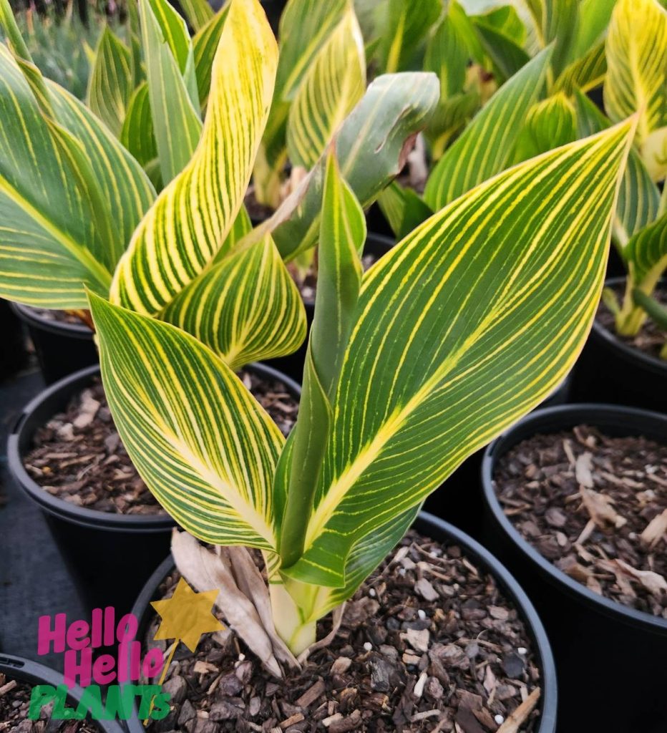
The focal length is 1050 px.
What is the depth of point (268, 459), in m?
0.518
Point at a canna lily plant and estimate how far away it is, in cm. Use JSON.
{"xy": [366, 386], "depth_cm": 47.4}
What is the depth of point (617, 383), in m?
0.894
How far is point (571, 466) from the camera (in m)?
0.775
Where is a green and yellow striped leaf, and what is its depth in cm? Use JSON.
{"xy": [461, 338], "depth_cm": 46.3}
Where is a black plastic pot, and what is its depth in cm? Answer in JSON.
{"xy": [89, 530], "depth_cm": 68.1}
